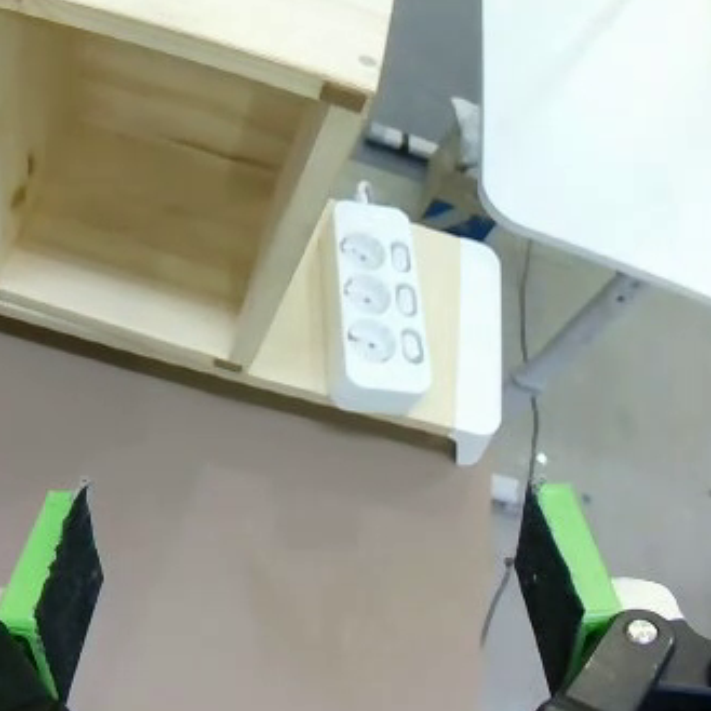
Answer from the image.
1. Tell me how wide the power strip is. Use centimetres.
About 7.5 cm.
